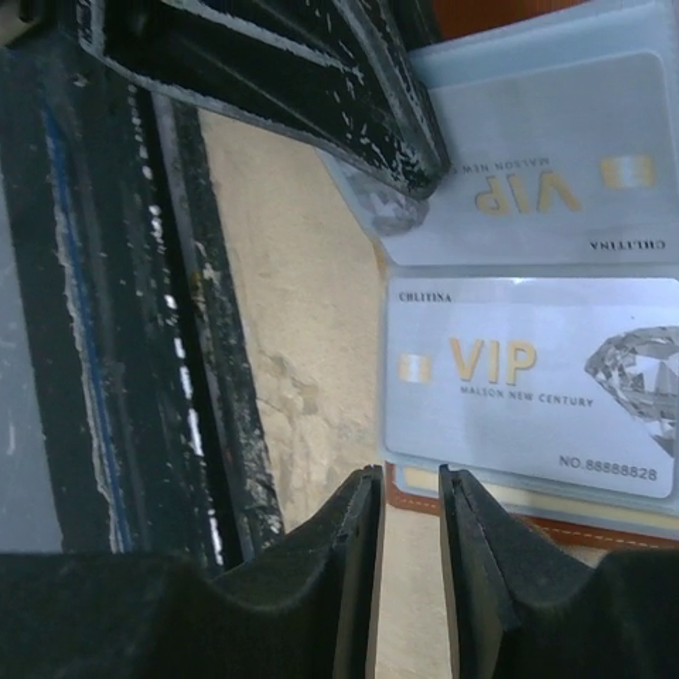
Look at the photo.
Operator: How much space is there between your fingertips and the credit cards at (x=531, y=382)? I need it in cm. Answer in a sentence.
Robot: The gap from the gripper tips to the credit cards at (x=531, y=382) is around 4.8 cm.
